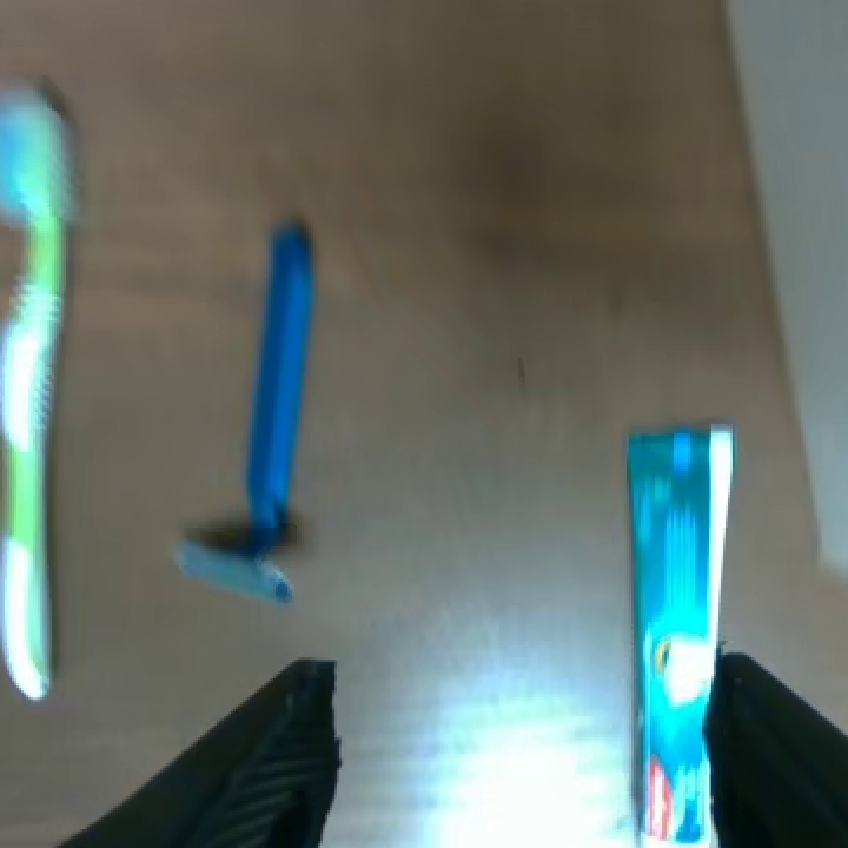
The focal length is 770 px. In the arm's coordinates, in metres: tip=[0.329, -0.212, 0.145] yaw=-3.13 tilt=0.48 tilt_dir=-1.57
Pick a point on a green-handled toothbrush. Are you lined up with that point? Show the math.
Green-handled toothbrush: at (20, 142)
Going straight down, the gripper lands at: (497, 543)
Error right in the picture ≈ -0.151 m
Error up in the picture ≈ 0.125 m
Picture right, in the arm's axes = (cos(yaw), sin(yaw)) = (cos(-3.13), sin(-3.13)) = (-1.000, -0.012)
Picture up, in the arm's axes = (-sin(yaw), cos(yaw)) = (0.012, -1.000)
Move = error right × picture right + error up × picture up = -0.151 × (-1.000, -0.012) + 0.125 × (0.012, -1.000) = (0.152, -0.123) m
Target = tip + move = (0.329, -0.212) + (0.152, -0.123) = (0.481, -0.335) m
Distance to move = √(0.152² + (-0.123)²) = 0.196 m
Lined up (within 0.02 m)? 0.196 ≥ 0.02, so no
